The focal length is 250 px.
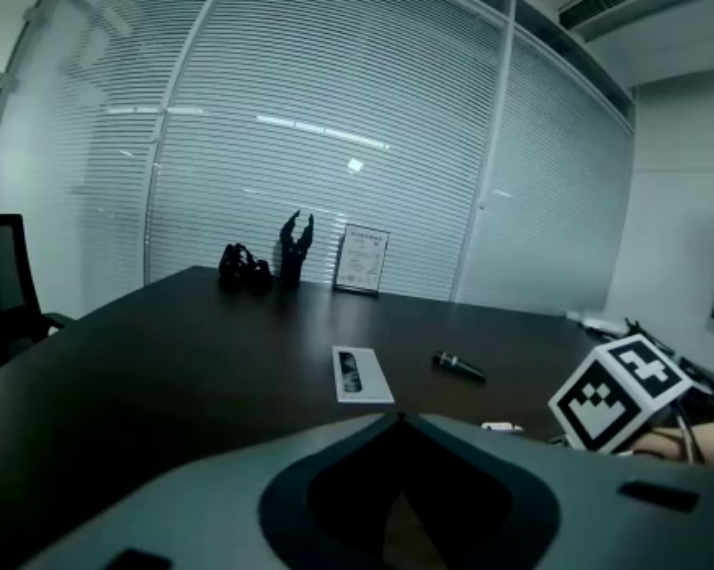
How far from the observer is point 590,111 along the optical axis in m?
0.913

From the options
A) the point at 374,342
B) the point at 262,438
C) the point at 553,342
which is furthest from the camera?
the point at 553,342

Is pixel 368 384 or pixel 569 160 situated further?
pixel 569 160

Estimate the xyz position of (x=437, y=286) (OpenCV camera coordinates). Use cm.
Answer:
(34.7, 0.6, 103.6)

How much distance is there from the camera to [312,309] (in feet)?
2.157

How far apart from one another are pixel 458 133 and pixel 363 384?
104.1cm

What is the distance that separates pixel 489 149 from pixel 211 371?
1220 mm

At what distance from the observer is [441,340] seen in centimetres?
58.7

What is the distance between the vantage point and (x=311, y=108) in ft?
2.652

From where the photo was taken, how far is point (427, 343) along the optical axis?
0.556m

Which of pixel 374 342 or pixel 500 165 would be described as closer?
pixel 374 342

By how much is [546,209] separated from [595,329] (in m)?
0.705

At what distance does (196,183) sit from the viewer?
812 millimetres

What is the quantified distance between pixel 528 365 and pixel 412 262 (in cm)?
60.7

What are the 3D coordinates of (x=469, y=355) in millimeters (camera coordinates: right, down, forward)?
(260, 166, 524)

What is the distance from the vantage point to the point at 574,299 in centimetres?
117.1

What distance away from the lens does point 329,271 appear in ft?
3.130

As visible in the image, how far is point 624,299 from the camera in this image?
3.512ft

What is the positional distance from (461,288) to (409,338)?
23.89 inches

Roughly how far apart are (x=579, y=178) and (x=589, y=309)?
87.1cm

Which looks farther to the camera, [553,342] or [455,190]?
[455,190]

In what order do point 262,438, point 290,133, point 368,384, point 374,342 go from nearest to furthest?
point 262,438 < point 368,384 < point 374,342 < point 290,133

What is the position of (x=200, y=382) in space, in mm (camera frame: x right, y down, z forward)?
(-217, 129, 303)
